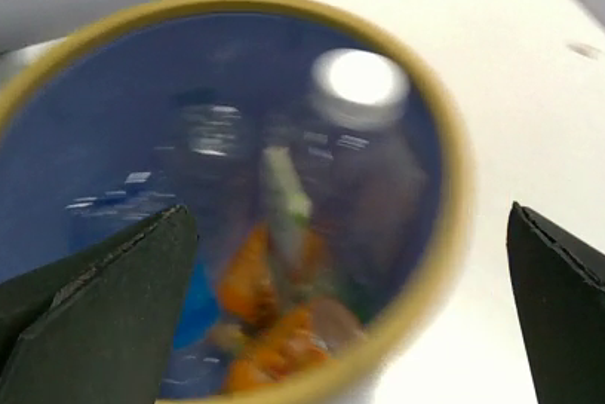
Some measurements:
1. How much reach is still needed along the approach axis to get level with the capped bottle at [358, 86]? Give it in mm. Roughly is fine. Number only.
128
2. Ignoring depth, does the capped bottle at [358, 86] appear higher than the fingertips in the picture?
yes
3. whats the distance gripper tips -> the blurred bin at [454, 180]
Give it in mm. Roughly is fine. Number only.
145
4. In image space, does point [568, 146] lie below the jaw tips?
no
